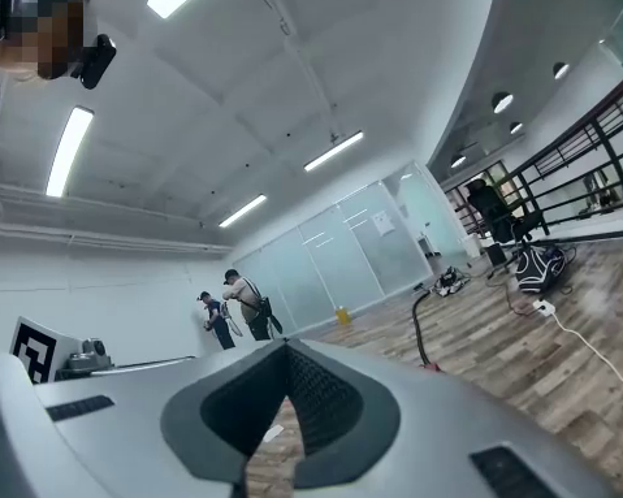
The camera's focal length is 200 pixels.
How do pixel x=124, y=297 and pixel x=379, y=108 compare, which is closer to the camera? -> Pixel x=124, y=297
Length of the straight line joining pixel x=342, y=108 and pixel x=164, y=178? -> Roughly 13.2 feet
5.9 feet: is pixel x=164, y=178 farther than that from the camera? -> Yes
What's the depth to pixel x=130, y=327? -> Roughly 8.4 feet
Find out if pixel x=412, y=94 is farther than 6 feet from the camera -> Yes
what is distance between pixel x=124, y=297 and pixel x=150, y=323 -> Roughly 2.4 feet
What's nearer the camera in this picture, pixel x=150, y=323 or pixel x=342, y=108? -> Pixel x=150, y=323
